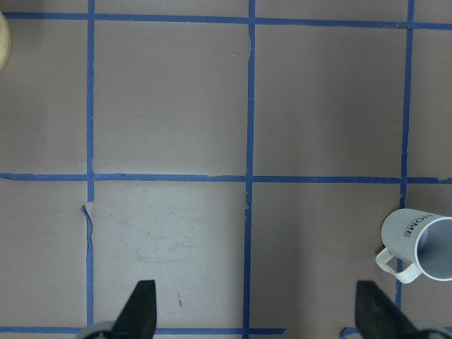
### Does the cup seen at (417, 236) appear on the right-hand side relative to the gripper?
Yes

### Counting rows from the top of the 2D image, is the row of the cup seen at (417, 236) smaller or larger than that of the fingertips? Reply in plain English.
The row number is smaller for the cup seen at (417, 236).

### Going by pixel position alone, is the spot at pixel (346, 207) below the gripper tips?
No.

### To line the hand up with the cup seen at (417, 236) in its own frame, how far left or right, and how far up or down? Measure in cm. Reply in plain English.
In the gripper frame, pointing the fingers straight at the cup seen at (417, 236) calls for a shift of 22.7 centimeters right and 5.6 centimeters down.

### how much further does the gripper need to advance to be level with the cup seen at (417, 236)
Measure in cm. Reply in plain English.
The approach depth from the fingertips to the cup seen at (417, 236) is about 25.4 centimeters.

